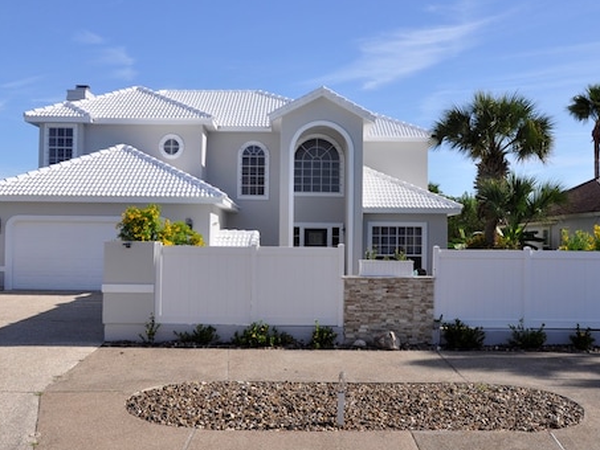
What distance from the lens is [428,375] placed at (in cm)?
1000

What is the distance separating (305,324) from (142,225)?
3.52m

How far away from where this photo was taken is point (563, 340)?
12.7 metres

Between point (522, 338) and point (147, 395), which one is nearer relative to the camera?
point (147, 395)

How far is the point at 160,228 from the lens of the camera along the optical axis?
1269 centimetres

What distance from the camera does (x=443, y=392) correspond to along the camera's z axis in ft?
29.2

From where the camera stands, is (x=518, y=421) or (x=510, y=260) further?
(x=510, y=260)

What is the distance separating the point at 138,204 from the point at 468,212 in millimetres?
19146

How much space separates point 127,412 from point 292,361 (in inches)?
141

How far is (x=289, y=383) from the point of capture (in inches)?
365

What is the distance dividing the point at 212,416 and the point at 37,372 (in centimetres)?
339

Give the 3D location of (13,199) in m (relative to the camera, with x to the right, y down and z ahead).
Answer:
(-8.41, -0.76, 19.35)

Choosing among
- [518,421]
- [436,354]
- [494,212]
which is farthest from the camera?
[494,212]

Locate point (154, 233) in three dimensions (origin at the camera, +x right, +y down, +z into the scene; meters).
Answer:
(-2.74, 0.16, 12.49)

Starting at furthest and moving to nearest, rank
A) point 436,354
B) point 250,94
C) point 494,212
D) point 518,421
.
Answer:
point 250,94 > point 494,212 > point 436,354 > point 518,421

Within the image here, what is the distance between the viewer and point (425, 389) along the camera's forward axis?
29.6 ft

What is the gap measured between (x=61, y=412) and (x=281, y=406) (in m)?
2.55

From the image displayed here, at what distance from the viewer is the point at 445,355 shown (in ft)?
38.4

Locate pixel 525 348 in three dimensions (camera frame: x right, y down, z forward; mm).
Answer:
(4072, 2241, 12376)

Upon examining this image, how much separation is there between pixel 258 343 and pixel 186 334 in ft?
4.42

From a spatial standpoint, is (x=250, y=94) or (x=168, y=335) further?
(x=250, y=94)

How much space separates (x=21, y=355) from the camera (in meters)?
10.7

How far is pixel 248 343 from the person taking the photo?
1203 centimetres
